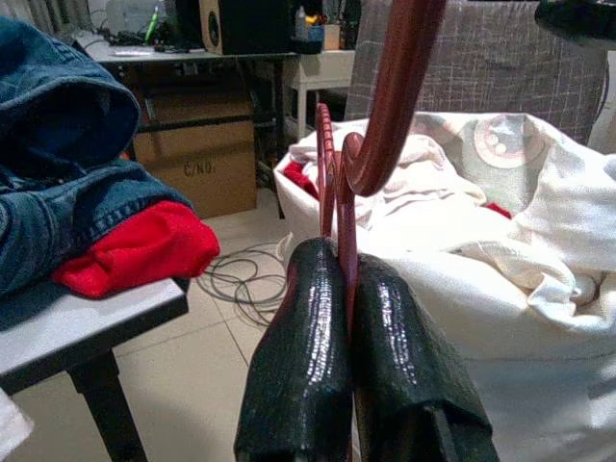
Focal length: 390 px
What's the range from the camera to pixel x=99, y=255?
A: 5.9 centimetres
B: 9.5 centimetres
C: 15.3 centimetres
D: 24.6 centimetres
D: 24.6 centimetres

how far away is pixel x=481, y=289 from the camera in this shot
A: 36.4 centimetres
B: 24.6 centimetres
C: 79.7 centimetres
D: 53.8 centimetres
B: 24.6 centimetres

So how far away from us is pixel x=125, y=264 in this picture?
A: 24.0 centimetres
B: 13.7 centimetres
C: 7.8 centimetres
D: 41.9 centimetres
A: 24.0 centimetres

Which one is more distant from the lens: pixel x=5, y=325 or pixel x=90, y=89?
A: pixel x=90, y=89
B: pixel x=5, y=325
A: pixel x=90, y=89

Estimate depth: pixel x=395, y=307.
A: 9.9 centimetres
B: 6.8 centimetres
B: 6.8 centimetres

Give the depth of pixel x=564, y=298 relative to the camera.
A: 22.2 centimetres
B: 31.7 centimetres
A: 22.2 centimetres

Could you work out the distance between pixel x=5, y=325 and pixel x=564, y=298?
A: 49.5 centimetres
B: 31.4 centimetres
B: 31.4 centimetres

